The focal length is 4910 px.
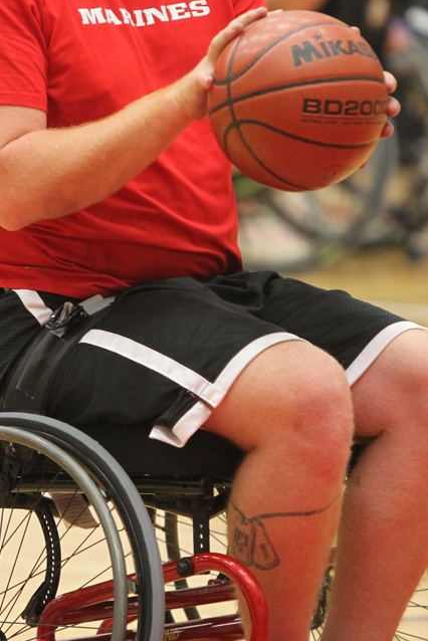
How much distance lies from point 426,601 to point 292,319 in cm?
183

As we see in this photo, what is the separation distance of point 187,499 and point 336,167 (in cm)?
39

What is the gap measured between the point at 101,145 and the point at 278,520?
436mm

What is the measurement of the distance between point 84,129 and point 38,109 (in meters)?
0.18

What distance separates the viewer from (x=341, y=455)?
5.03 m

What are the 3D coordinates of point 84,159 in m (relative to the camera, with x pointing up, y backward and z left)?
(0.17, -5.11, 0.13)

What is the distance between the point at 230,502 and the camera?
200 inches

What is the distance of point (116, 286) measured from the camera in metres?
5.50

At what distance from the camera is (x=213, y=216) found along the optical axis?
5.61 meters

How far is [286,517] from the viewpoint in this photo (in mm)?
4998

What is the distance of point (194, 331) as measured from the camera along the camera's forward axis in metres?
5.17

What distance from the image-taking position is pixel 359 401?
527 cm

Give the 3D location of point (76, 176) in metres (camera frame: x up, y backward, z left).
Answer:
(0.15, -5.13, 0.14)

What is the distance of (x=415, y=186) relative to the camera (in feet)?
47.0

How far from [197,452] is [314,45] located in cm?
45

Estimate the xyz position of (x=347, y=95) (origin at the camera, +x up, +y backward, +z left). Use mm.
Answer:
(236, -5173, -140)

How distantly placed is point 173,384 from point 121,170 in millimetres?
235

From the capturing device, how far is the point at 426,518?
5231mm
